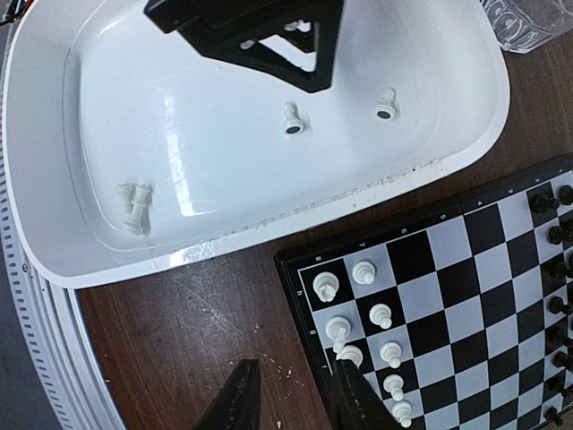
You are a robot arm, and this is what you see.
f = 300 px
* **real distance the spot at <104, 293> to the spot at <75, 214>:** 7.9 centimeters.
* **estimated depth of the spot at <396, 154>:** 21.0 centimeters.
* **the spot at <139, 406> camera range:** 24.4 centimeters.
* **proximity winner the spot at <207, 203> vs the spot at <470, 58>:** The spot at <470, 58>.
